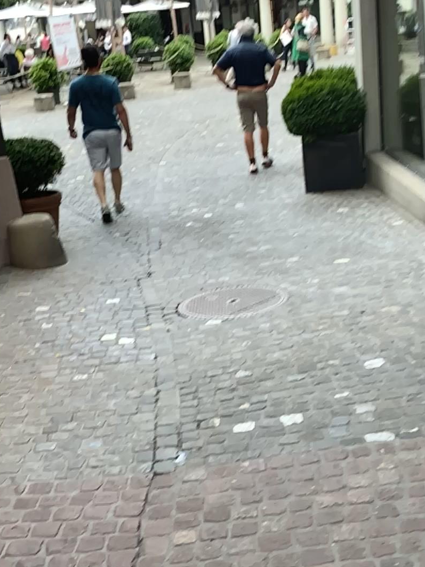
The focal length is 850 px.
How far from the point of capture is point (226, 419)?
152 inches

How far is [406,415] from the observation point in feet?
11.9

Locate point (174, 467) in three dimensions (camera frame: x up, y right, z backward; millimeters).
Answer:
(-750, -153, -3500)

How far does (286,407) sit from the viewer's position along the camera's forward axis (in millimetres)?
3903

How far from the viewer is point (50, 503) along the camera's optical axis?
3274 mm

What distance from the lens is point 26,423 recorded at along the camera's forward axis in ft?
13.2

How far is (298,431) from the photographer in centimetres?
366

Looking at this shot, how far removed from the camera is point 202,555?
2830 mm

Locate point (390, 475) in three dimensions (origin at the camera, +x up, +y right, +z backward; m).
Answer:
(-0.72, 0.67, -3.17)

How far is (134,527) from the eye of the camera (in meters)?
3.05

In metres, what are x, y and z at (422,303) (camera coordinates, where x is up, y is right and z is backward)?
(-0.12, 1.20, -4.81)

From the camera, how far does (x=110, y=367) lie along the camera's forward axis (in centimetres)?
459
